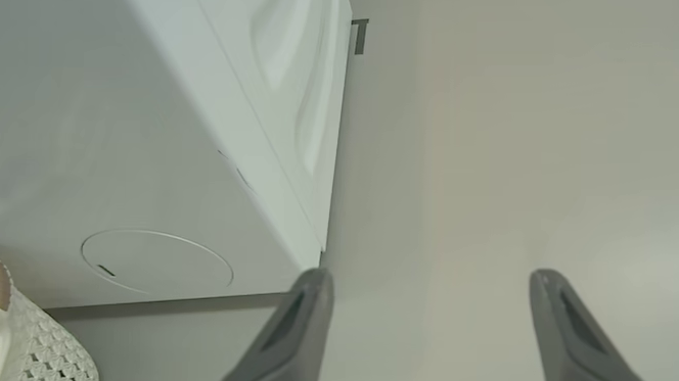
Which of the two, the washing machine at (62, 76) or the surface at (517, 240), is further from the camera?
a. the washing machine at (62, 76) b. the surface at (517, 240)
b
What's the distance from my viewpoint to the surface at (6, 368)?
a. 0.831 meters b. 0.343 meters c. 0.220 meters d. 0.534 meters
b
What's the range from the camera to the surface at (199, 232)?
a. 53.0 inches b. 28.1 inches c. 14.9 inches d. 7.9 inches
c
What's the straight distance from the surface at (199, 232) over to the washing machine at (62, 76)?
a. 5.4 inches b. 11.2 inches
a
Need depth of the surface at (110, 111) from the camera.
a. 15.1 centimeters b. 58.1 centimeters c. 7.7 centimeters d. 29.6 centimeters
d
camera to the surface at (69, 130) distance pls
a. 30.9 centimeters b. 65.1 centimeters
a
